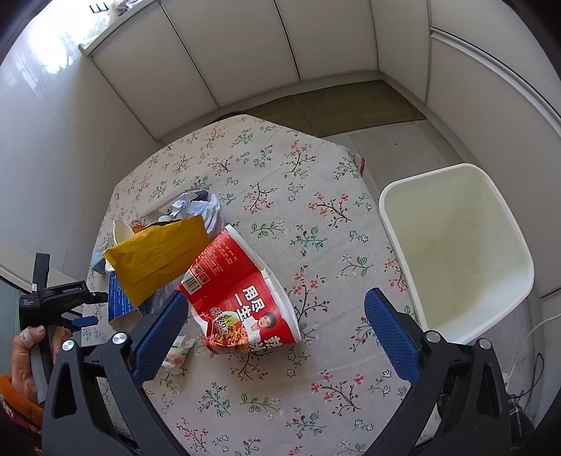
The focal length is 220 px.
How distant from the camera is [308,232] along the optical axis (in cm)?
26.4

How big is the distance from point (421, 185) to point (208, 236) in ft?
0.990

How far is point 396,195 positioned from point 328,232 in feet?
0.368

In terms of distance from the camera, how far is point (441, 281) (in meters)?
0.351

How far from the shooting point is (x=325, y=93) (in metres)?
0.844

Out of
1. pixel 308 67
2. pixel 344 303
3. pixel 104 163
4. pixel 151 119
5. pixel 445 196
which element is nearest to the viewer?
pixel 344 303

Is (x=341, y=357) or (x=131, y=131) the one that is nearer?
(x=341, y=357)

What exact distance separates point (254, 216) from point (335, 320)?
0.173 metres

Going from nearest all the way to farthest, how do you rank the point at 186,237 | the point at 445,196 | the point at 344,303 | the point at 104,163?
the point at 344,303, the point at 186,237, the point at 445,196, the point at 104,163

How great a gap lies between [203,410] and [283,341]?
0.515 ft

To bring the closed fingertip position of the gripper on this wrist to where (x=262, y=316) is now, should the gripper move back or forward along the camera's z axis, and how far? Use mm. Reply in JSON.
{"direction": "forward", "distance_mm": 60}

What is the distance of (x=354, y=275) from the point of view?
22.3 cm

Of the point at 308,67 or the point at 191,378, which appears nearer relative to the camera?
the point at 191,378

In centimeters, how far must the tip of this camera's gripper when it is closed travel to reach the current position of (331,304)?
11.2

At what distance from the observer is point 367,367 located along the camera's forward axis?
0.172 m

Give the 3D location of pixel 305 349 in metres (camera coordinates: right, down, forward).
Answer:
(0.031, 0.123, 0.201)

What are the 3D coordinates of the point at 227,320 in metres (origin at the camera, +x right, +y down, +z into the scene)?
(-0.048, 0.087, 0.196)

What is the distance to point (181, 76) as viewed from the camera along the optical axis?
69.6 centimetres

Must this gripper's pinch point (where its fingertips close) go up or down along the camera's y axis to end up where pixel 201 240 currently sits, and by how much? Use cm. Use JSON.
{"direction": "up", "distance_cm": 2.7}

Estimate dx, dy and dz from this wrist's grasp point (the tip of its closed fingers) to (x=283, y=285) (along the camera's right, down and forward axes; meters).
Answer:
(0.007, 0.023, 0.112)

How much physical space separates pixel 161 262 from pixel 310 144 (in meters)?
0.283

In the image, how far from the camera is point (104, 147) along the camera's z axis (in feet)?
2.005

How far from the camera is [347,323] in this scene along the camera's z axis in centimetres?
20.1

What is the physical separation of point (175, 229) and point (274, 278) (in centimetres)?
12.5

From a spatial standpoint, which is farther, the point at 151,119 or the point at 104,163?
the point at 151,119

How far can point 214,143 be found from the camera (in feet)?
1.358

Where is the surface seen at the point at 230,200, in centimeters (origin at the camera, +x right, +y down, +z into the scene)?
(-7.0, -4.9, 32.7)
